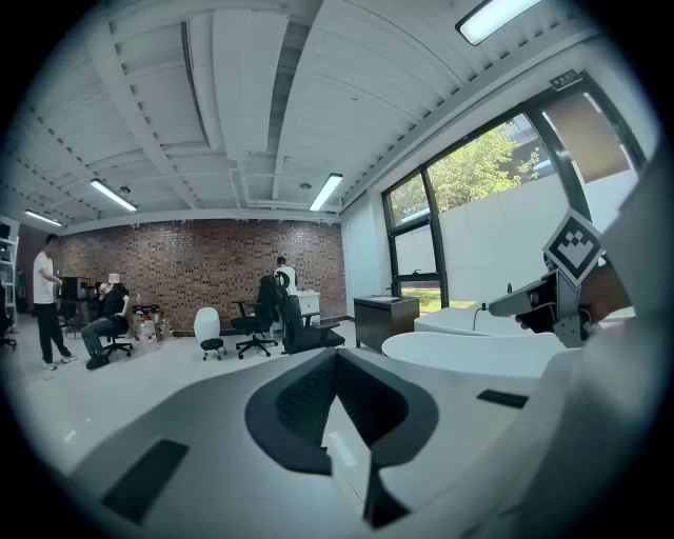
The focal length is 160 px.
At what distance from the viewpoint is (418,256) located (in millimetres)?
4576

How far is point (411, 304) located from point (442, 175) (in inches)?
144.31

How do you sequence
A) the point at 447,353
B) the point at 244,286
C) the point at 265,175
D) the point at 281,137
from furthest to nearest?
the point at 244,286
the point at 265,175
the point at 281,137
the point at 447,353

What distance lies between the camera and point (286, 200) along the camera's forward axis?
260.92 inches

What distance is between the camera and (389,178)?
16.281ft

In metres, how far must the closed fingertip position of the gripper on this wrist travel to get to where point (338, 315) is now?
7.795

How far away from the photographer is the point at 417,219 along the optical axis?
447.3 cm

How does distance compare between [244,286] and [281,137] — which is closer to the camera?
[281,137]

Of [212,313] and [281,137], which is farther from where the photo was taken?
[212,313]

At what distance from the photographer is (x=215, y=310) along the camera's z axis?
15.908 feet

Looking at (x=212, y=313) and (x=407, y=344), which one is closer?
(x=407, y=344)

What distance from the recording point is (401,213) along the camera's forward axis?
5218mm

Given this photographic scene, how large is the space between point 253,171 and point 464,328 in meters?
6.864

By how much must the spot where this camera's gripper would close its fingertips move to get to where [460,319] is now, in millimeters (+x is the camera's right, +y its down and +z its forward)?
(2201, 967, 2385)

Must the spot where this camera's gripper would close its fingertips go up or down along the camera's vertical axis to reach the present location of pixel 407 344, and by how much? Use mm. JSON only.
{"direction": "down", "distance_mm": 1094}

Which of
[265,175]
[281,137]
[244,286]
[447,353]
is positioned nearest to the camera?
[447,353]

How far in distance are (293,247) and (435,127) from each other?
6.569 m

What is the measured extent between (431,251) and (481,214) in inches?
64.59

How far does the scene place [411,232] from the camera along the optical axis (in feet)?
15.798

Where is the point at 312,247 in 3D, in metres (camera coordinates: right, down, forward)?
(-1.383, -0.794, 7.385)

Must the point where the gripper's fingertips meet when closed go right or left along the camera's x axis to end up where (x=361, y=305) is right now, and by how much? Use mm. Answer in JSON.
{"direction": "right", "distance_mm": 499}

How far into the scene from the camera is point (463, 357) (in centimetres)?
142.6

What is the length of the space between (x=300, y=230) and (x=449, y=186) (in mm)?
6044

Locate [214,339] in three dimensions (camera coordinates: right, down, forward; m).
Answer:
(-3.590, 2.111, 3.570)

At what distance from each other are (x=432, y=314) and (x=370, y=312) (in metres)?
1.387

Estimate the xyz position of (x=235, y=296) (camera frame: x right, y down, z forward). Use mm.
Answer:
(-4236, 1260, 5635)

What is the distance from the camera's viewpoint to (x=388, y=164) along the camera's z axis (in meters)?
4.417
